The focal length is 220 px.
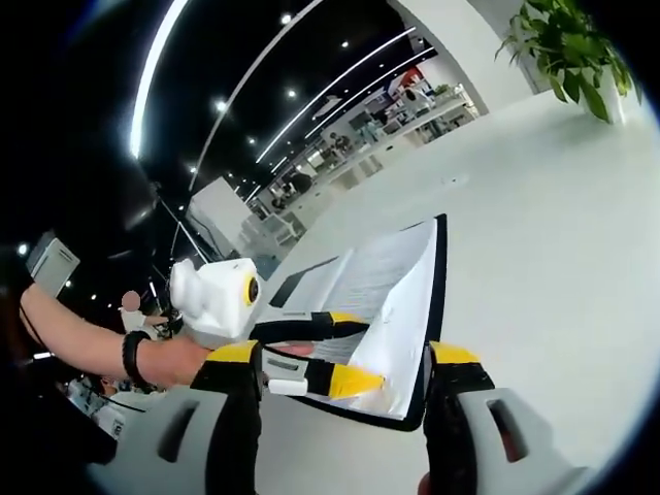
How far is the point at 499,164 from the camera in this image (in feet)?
1.053

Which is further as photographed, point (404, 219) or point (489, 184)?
point (404, 219)

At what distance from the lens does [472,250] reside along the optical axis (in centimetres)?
23.3

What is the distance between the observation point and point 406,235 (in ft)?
1.180

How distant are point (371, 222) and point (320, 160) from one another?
16.437ft

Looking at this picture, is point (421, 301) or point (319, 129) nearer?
point (421, 301)

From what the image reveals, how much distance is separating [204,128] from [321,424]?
4.044 meters

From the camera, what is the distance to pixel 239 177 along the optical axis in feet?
15.724

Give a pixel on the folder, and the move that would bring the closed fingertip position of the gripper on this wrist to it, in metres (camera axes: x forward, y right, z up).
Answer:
(439, 268), offset (0.125, 0.122, 0.041)

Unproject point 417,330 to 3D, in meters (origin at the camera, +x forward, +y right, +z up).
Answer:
(0.194, 0.077, -0.077)

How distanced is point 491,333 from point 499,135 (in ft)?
1.866

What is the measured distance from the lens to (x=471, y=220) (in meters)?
0.275

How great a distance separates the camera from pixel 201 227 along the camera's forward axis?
4.147 metres

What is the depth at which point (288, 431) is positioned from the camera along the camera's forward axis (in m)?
0.188

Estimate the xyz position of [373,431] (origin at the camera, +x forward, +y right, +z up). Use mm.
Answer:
(140, 31, -156)

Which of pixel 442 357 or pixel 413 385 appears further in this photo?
pixel 413 385

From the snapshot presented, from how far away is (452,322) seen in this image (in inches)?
7.22

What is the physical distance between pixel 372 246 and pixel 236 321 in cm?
29.8
